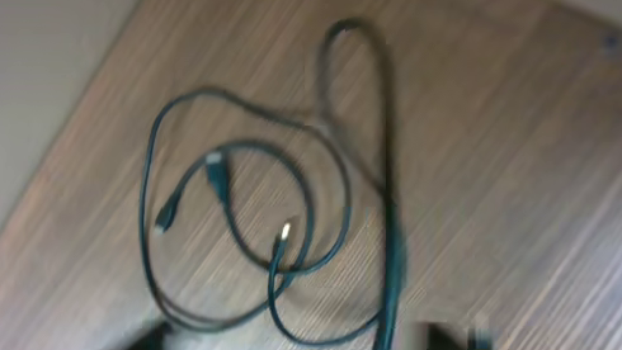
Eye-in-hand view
What's the depth of pixel x=9, y=228 in this frame? Give it in centimetres. 48.2 centimetres
Checking: how far is pixel x=168, y=142 from my camera right now? Give it in centimetres. 44.2 centimetres
Camera distance of pixel x=262, y=99? Give it in centimetres. 42.1 centimetres
Is pixel x=466, y=165 farther from the camera than pixel x=99, y=232? no
Please tell me the depth of pixel x=349, y=174 as seen from the camera. Give it in centimetres. 38.4 centimetres
how far away is pixel x=354, y=151 from the camera in this shot
Give it in centimetres. 38.7 centimetres
Could you work out the distance between pixel x=262, y=99 and pixel x=99, y=232? Give it in centimetres. 23.4 centimetres
Q: distance between pixel x=466, y=165 and pixel x=168, y=142? Give it in centimetres. 30.1 centimetres
